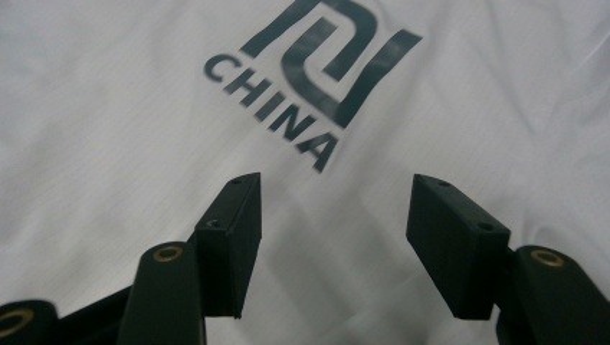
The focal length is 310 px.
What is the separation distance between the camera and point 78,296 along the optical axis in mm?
124

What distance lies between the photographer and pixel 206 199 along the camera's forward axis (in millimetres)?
140

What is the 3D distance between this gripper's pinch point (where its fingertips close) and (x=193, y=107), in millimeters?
84

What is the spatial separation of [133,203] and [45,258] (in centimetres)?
3.9

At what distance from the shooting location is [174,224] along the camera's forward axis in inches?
5.33

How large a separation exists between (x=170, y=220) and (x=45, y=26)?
0.129m

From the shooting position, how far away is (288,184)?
0.475 feet

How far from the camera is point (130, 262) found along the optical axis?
130 mm

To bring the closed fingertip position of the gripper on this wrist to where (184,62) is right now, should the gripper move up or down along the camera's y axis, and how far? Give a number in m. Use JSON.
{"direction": "up", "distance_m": 0.063}

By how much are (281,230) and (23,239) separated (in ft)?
0.352

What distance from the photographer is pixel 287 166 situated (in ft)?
0.483

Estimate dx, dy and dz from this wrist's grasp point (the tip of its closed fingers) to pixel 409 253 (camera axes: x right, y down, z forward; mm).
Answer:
(36, 28, 20)

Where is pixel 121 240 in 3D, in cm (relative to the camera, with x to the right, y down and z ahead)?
(-7.8, 2.9, 13.2)

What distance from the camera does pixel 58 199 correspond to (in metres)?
0.136

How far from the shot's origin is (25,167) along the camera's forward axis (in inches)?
5.49

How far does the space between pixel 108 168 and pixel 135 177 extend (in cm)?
1.3

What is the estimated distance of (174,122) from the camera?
0.149 metres

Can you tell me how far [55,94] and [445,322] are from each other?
0.200 m

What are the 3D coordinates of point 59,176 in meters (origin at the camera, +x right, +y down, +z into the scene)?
(-0.109, 0.002, 0.139)

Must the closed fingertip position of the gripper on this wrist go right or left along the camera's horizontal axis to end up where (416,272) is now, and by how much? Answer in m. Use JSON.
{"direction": "right", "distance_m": 0.036}

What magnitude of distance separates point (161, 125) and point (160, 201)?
0.037 meters

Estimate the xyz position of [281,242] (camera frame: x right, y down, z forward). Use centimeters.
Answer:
(-1.0, 3.0, 13.5)
